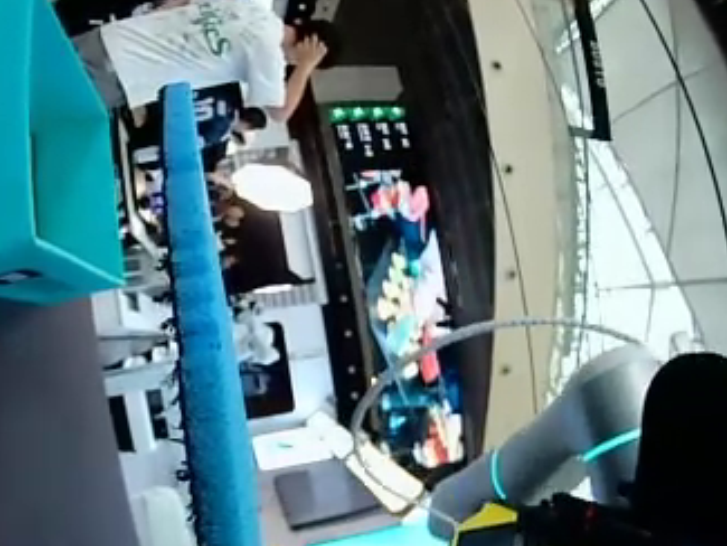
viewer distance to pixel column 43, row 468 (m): 0.5
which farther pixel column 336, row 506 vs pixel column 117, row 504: pixel column 336, row 506
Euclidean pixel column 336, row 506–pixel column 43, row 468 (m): 6.0
